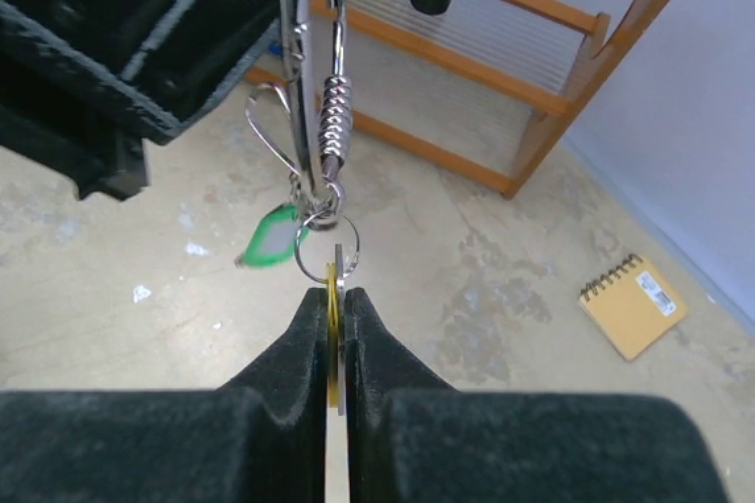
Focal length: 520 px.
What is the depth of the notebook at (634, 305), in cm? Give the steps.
True span ~ 8.4 cm
Edge pixels: (607, 273), (660, 336)
Span in pixels = sqrt((660 - 607)**2 + (336 - 273)**2) = 82 px
Depth = focal length * true span / span in pixels = 520 * 8.4 / 82 = 53.3 cm
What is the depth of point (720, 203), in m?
0.569
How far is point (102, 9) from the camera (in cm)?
11.8
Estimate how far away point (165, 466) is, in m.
0.031
